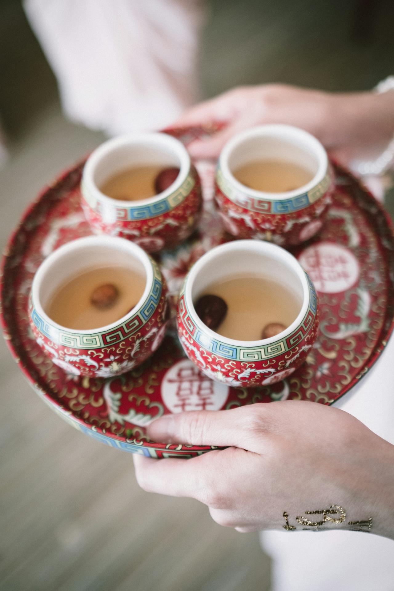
Q1. I need the width of the red ceramic teacup located at 241,352.
A1. 7.1 cm

Q2. Measure the width of the dried red date located at 211,310 from the image.
A2. 1.6 cm

Q3. At what distance from the camera does the red ceramic teacup located at 241,352 appear?
A3. 34.4 cm

